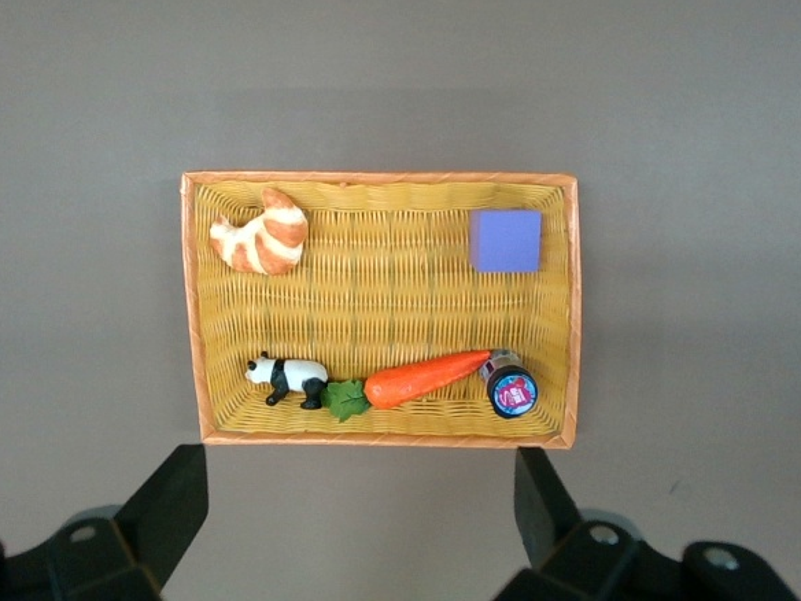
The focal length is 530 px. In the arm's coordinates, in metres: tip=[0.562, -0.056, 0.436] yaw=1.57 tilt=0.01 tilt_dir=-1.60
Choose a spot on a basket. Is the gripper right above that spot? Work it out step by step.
Basket: at (384, 291)
Going straight down, the gripper lands at: (390, 299)
Gap right in the image ≈ -0.006 m
Gap up in the image ≈ 0.008 m
Image right, in the arm's axes = (cos(yaw), sin(yaw)) = (cos(1.57), sin(1.57)) = (0.001, 1.000)
Image up, in the arm's axes = (-sin(yaw), cos(yaw)) = (-1.000, 0.001)
Move = gap right × image right + gap up × image up = -0.006 × (0.001, 1.000) + 0.008 × (-1.000, 0.001) = (-0.008, -0.006) m
Target = tip + move = (0.562, -0.056) + (-0.008, -0.006) = (0.554, -0.062) m
Length of the move = √((-0.008)² + (-0.006)²) = 0.010 m
Lined up (within 0.02 m)? 0.010 < 0.02, so yes
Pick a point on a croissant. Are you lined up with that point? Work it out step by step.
Croissant: at (266, 244)
Going straight down, the gripper lands at: (390, 299)
Gap right in the image ≈ -0.125 m
Gap up in the image ≈ 0.064 m
Image right, in the arm's axes = (cos(yaw), sin(yaw)) = (cos(1.57), sin(1.57)) = (0.001, 1.000)
Image up, in the arm's axes = (-sin(yaw), cos(yaw)) = (-1.000, 0.001)
Move = gap right × image right + gap up × image up = -0.125 × (0.001, 1.000) + 0.064 × (-1.000, 0.001) = (-0.064, -0.125) m
Target = tip + move = (0.562, -0.056) + (-0.064, -0.125) = (0.498, -0.181) m
Length of the move = √((-0.064)² + (-0.125)²) = 0.140 m
Lined up (within 0.02 m)? 0.140 ≥ 0.02, so no
